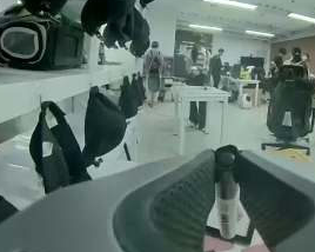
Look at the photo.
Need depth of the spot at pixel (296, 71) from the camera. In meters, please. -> 1.329 m
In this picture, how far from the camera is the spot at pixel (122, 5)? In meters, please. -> 0.457 m
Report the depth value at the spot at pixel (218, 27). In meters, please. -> 3.645 m
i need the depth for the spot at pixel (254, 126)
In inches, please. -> 114.2 in
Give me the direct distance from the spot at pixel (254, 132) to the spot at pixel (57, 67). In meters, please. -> 2.816 m
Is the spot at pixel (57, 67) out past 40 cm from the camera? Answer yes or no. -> yes
